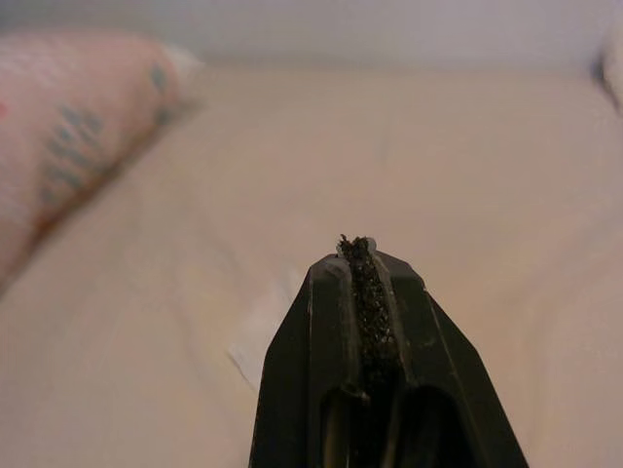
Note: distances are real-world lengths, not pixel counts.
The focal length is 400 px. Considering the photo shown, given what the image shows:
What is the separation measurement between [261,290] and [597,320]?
28.9cm

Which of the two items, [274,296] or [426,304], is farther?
[274,296]

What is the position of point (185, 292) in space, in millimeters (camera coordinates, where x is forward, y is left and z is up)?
(366, 116, -56)

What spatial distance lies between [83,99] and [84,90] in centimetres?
1.3

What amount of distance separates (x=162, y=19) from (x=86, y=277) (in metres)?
0.676

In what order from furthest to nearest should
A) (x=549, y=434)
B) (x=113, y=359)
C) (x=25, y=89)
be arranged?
(x=25, y=89) > (x=113, y=359) > (x=549, y=434)

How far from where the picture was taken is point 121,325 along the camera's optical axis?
34.3 centimetres

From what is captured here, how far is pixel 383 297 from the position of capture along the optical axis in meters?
0.075

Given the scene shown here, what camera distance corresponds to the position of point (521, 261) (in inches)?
15.15

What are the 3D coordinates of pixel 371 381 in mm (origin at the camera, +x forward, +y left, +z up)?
(63, -10, -24)

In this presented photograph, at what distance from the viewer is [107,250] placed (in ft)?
1.358

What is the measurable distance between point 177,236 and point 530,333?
34.9cm

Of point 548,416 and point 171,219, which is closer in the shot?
point 548,416

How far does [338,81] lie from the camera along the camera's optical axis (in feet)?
2.564

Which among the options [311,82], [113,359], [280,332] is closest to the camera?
[280,332]

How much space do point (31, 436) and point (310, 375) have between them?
314 millimetres

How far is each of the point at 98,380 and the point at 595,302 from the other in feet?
1.370

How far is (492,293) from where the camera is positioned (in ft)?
1.166

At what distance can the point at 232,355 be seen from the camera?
31.5 cm

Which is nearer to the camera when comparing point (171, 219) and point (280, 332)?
point (280, 332)

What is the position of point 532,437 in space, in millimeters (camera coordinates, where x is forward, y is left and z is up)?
(264, -148, -137)

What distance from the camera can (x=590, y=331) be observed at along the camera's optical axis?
32.1cm

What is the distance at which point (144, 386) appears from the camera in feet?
0.986
